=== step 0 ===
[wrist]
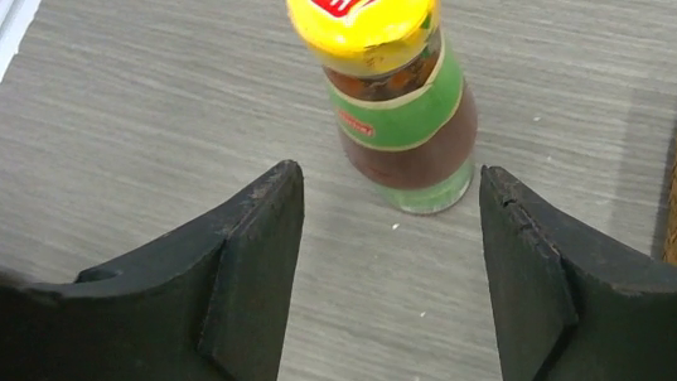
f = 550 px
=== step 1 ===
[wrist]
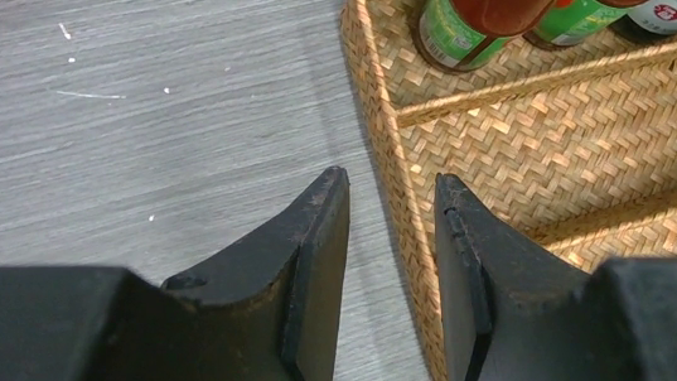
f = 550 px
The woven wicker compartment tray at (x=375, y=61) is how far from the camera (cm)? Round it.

roughly 27 centimeters

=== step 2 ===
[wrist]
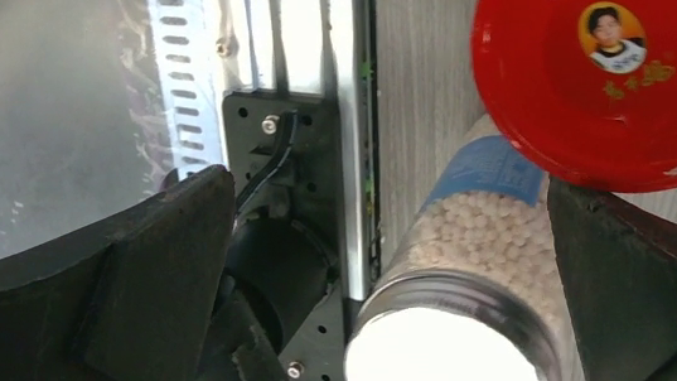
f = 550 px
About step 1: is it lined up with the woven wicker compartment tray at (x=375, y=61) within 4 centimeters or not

no

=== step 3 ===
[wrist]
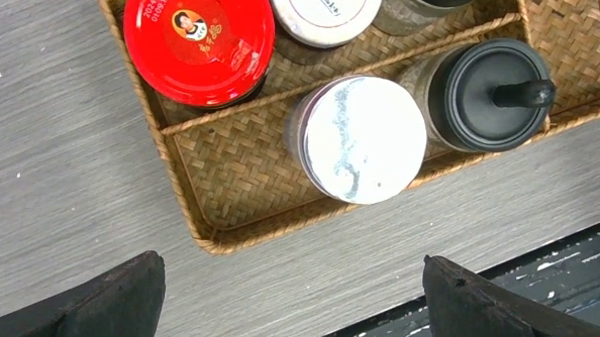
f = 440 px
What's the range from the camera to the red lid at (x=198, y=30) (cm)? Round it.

roughly 19 centimeters

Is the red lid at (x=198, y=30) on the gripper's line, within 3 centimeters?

no

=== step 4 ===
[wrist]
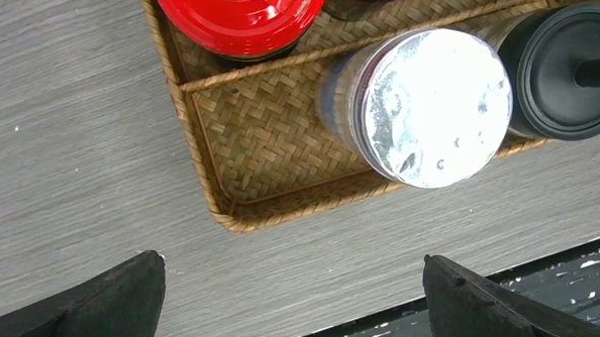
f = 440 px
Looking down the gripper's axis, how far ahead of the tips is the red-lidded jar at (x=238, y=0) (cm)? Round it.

roughly 7 centimeters

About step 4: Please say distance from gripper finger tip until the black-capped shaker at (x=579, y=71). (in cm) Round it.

roughly 15 centimeters

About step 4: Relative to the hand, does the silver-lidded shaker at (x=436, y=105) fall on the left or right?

right

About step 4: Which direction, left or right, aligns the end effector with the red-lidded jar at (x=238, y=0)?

left

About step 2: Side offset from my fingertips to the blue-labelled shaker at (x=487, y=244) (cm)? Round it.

right by 3 centimeters

